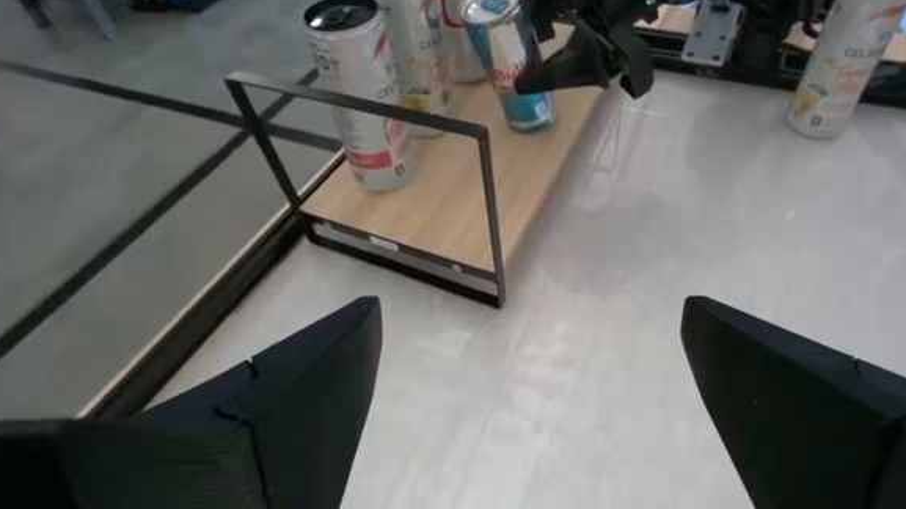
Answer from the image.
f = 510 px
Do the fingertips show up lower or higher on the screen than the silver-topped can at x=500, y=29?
lower

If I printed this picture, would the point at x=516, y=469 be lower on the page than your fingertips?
yes

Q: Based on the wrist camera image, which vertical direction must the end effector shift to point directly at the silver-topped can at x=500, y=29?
up

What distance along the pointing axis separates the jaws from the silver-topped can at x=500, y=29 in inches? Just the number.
13.6

